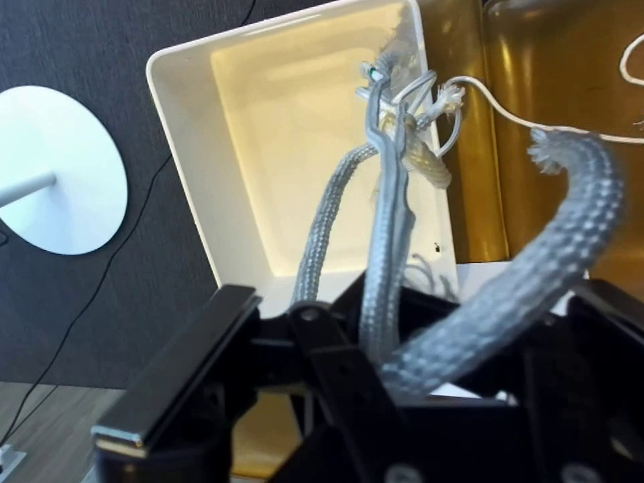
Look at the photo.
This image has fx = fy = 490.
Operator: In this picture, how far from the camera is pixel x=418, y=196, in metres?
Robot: Pixel x=418, y=196 lies at roughly 0.69 m from the camera.
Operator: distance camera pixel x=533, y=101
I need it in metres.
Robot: From the lens, pixel x=533, y=101 is about 0.62 m away.
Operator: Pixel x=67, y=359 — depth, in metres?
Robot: Measured from the camera, pixel x=67, y=359 is 1.94 m away.
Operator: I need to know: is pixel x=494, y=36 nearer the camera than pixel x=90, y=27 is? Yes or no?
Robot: yes
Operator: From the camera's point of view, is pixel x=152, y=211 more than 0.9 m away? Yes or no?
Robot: yes
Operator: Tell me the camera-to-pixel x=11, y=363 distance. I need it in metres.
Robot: From the viewpoint of this photo, pixel x=11, y=363 is 2.02 m away.
